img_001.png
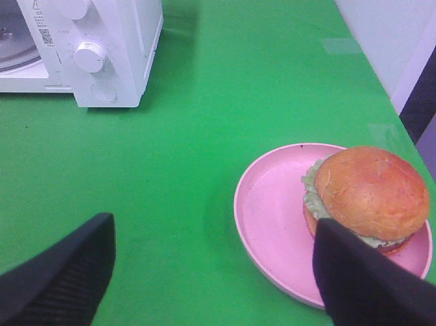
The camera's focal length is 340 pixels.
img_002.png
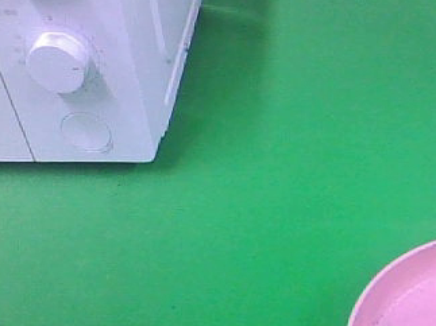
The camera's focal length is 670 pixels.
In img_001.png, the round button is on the left.
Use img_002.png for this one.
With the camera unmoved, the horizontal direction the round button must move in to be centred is right.
